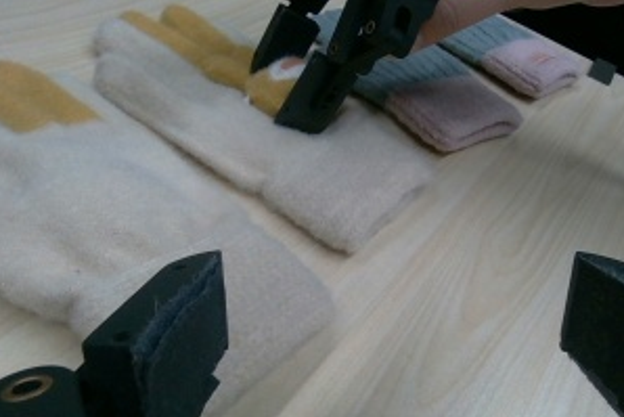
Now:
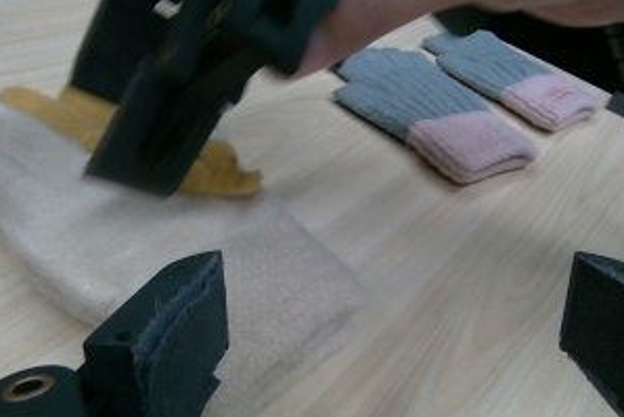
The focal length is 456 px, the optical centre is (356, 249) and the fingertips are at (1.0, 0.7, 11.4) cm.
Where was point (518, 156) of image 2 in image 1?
[502, 122]
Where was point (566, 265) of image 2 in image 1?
[554, 235]
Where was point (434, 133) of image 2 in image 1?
[415, 99]
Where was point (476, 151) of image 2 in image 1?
[459, 118]
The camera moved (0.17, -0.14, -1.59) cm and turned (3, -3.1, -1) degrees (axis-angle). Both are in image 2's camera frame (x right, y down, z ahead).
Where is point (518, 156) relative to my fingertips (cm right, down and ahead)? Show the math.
Same point in image 1: (502, 122)
Lens distortion: small
With the camera's turn undone = (502, 122) rotated by (-3, 3.1, 1) degrees = (530, 148)
Disparity in x = 530 − 518 = 12 px
Pixels from centre = 530 − 356 = 174 px
Depth = (focal length × move right − pixels from centre × move ahead) ÷ disparity = (456 × 0.17 − 174 × (-1.59)) ÷ 12 = (77.52 − (-276.66)) ÷ 12 = 354.18 ÷ 12 = 29.5 cm
Right of the camera = (x − centre x) × depth ÷ focal length = (518 − 356) × 29.5 ÷ 456 = 10.5 cm
Down from the camera = (y − centre y) × depth ÷ focal length = (156 − 249) × 29.5 ÷ 456 = -6.0 cm
From the fingertips = (right, down, depth) − fingertips = (10.5, -6.0, 29.5) − (1.0, 0.7, 11.4) = (9.5, -6.7, 18.1) cm
Between the fingers? no
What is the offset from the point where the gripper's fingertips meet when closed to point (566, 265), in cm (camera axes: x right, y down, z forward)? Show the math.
Same point in image 1: (554, 235)
Lens distortion: small
With the camera's turn undone = (554, 235) rotated by (-3, 3.1, 1) degrees = (584, 263)
Disparity in x = 584 − 566 = 18 px
Pixels from centre = 584 − 356 = 228 px
Depth = (focal length × move right − pixels from centre × move ahead) ÷ disparity = (456 × 0.17 − 228 × (-1.59)) ÷ 18 = (77.52 − (-362.52)) ÷ 18 = 440.04 ÷ 18 = 24.4 cm
Right of the camera = (x − centre x) × depth ÷ focal length = (566 − 356) × 24.4 ÷ 456 = 11.2 cm
Down from the camera = (y − centre y) × depth ÷ focal length = (265 − 249) × 24.4 ÷ 456 = 0.9 cm
From the fingertips = (right, down, depth) − fingertips = (11.2, 0.9, 24.4) − (1.0, 0.7, 11.4) = (10.2, 0.2, 13.0) cm
Between the fingers? no
